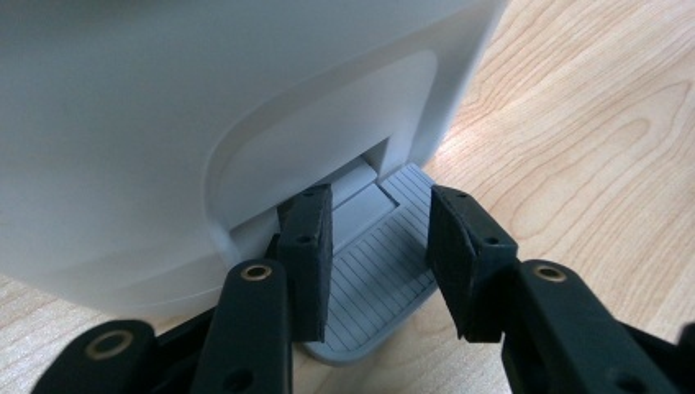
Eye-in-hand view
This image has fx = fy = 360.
The estimated depth of the point at (x=179, y=314) from the camera is 9.4cm.
The estimated depth of the point at (x=395, y=189) from the camera is 11.6cm.
The estimated depth of the point at (x=513, y=370) from the camera is 6.7cm.
The estimated depth of the point at (x=264, y=155) from the camera is 6.4cm.
